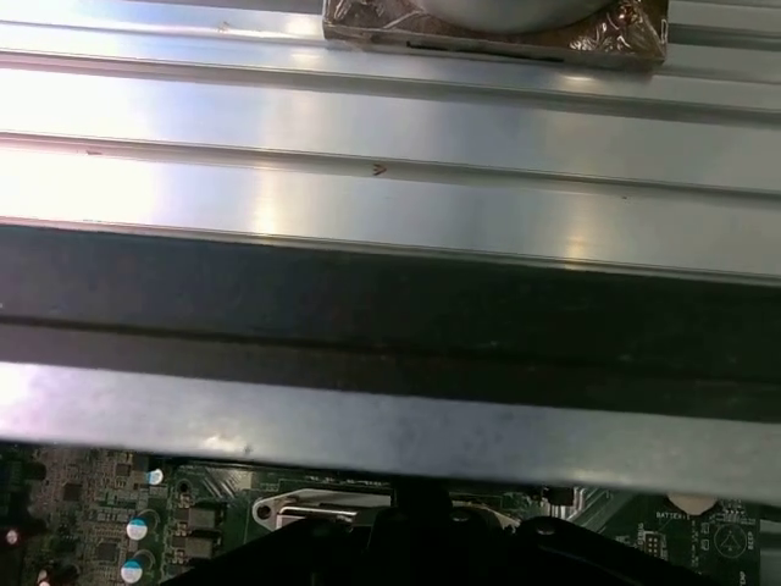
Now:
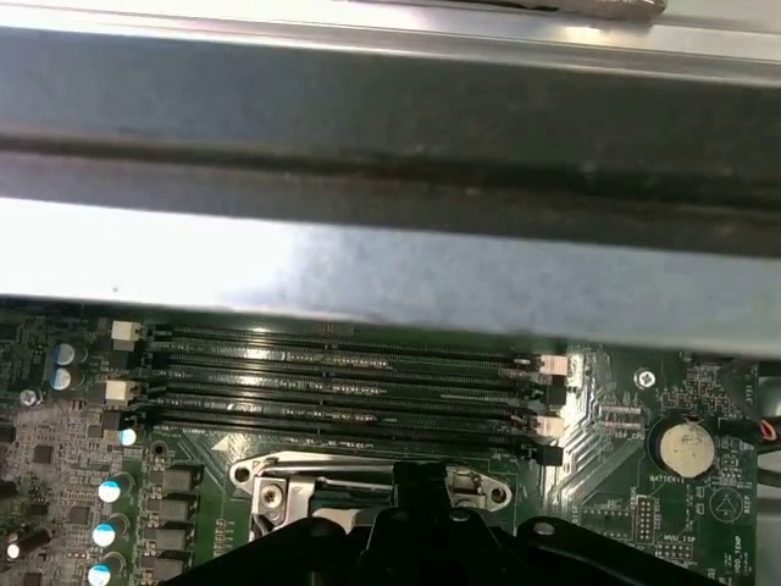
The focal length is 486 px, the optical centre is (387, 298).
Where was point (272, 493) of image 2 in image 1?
hidden
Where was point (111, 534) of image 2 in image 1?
[138, 571]
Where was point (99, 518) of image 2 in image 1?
[125, 554]
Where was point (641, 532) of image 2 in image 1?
hidden
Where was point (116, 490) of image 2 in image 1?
[143, 528]
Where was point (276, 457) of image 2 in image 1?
[297, 494]
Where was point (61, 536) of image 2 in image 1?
[89, 572]
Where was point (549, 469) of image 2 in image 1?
[560, 508]
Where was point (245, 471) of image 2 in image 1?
[267, 509]
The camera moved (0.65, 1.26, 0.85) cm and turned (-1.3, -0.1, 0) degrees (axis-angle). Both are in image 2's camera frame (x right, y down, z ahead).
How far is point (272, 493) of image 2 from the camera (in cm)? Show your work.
In image 1: hidden, so can't triangulate
Estimated depth ≈ 17.3 cm
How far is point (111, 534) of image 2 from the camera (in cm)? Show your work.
In image 1: (138, 571)
Lens distortion: small
Without the rotation = (138, 571) rotated by (1.3, 0.1, 0) degrees = (142, 556)
Shift in x = 142 − 111 = 31 px
Pixels from centre = 142 − 387 = -245 px
Depth = (focal length × move right − pixels from centre × move ahead) ÷ shift = (486 × 0.65 − (-245) × 0.85) ÷ 31 = (315.9 − (-208.25)) ÷ 31 = 524.15 ÷ 31 = 16.9 cm
